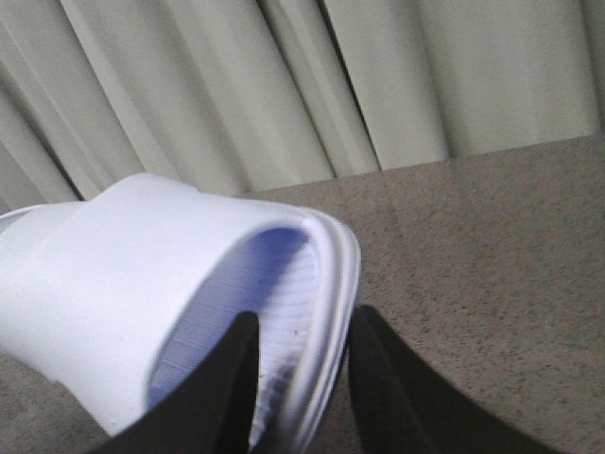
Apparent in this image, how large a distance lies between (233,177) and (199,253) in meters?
0.671

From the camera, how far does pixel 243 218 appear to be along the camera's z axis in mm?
137

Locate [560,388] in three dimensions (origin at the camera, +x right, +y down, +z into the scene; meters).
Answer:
(0.158, 0.106, 0.291)

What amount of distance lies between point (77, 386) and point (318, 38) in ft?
1.762

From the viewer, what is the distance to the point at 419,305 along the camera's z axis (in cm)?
40.0

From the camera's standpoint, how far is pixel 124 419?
119mm

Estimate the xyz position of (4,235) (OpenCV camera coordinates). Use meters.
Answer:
(-0.110, 0.007, 0.171)

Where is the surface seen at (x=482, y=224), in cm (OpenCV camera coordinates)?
(17.7, 0.7, 46.6)

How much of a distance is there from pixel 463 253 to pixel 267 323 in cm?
34.4

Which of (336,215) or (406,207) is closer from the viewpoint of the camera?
(406,207)

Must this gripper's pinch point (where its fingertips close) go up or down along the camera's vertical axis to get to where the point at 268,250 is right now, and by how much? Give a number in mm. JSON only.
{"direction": "up", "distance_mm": 22}

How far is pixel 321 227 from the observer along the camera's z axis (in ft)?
0.431

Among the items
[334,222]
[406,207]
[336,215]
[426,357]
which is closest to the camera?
[334,222]

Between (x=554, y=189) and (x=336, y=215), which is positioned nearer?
(x=554, y=189)

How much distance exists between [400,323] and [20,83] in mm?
806

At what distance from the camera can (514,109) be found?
0.553 m

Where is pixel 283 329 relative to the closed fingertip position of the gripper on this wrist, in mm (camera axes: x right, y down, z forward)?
(-7, -1, 9)

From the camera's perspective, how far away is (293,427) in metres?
0.100

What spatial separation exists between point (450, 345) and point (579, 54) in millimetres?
351

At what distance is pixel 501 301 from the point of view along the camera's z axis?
369 millimetres

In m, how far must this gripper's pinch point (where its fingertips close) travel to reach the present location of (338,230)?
0.033

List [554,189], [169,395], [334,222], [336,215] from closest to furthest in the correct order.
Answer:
1. [169,395]
2. [334,222]
3. [554,189]
4. [336,215]

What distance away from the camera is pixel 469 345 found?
0.345 metres

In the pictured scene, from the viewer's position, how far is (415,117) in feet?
1.956

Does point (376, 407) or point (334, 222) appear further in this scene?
point (334, 222)

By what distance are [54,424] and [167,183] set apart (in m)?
0.406

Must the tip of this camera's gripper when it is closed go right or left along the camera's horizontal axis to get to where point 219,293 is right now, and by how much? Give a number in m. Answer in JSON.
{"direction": "left", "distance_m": 0.028}
